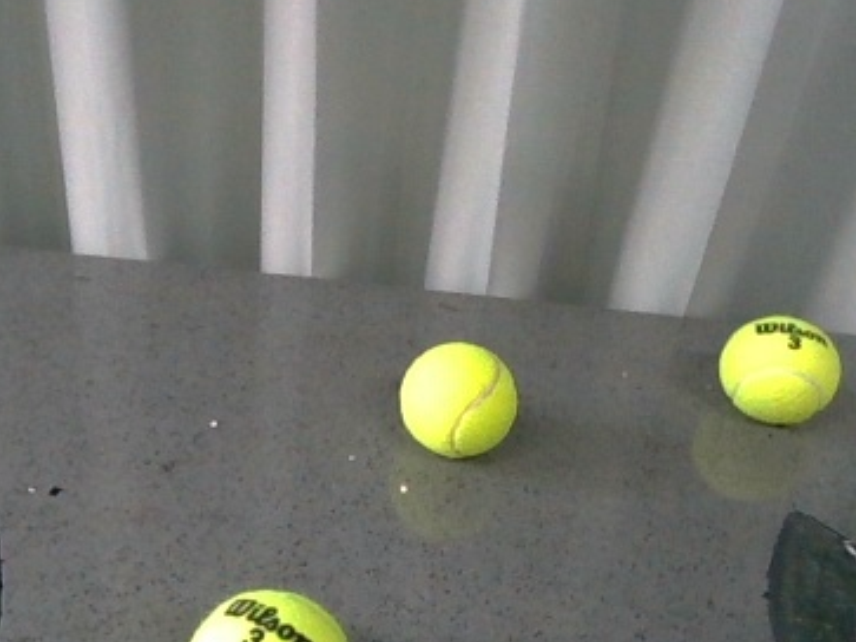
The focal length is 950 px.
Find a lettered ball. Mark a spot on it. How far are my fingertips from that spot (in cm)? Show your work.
Where the fingertips would meet: at (374, 552), depth: about 10.2 cm
Lettered ball: at (781, 364), depth: about 57.6 cm
Ahead = object depth - fingertip depth = 57.6 - 10.2 = 47.4 cm
Right of the fingertips: about 29.2 cm
Down from the fingertips: about -1.5 cm
Straight-line distance = sqrt(ahead^2 + right^2 + down^2) = sqrt(47.4^2 + 29.2^2 + (-1.5)^2) = 55.7 cm
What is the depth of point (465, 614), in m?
0.449
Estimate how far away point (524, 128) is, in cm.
65.5
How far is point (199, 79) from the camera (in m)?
0.679
